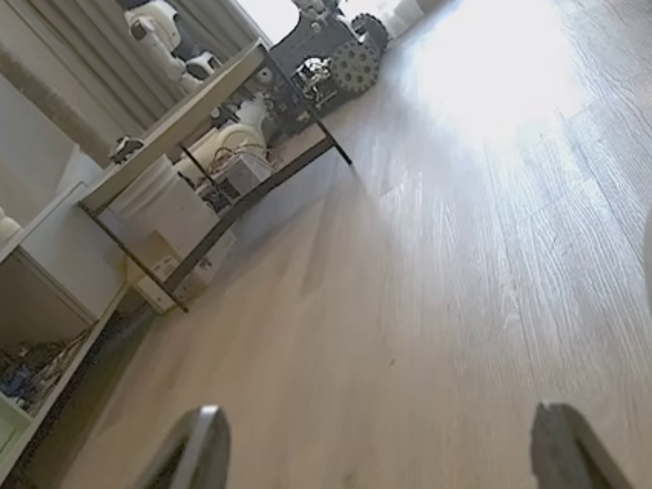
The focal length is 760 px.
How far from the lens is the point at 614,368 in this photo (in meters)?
0.856

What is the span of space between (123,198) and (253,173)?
2.054 ft

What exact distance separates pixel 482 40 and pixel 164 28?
153.0cm

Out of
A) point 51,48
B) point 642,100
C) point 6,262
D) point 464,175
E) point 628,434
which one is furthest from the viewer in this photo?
point 51,48

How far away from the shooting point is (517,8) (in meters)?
2.485

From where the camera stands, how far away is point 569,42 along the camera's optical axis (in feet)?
6.089

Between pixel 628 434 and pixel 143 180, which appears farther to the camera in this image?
pixel 143 180

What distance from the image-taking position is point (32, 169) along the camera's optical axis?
10.039ft

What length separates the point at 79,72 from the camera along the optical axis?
3750mm

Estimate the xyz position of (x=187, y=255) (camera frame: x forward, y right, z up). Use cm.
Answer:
(246.8, -43.7, -3.9)

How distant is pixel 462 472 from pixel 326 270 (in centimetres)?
96.4

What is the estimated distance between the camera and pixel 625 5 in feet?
5.864

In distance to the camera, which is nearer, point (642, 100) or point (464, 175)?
point (642, 100)

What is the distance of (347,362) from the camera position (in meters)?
1.363

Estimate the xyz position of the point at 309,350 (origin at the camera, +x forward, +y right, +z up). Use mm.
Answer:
(1520, -33, -214)

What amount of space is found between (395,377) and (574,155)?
529 millimetres

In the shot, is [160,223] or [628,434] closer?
[628,434]

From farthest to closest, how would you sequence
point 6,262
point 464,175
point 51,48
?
point 51,48
point 6,262
point 464,175

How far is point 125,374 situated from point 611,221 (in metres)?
1.687

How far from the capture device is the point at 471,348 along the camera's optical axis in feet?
3.644

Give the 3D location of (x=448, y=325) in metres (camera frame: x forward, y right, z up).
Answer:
(1.211, 0.197, -0.132)

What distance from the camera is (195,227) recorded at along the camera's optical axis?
8.329ft

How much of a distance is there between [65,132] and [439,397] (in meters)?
2.398
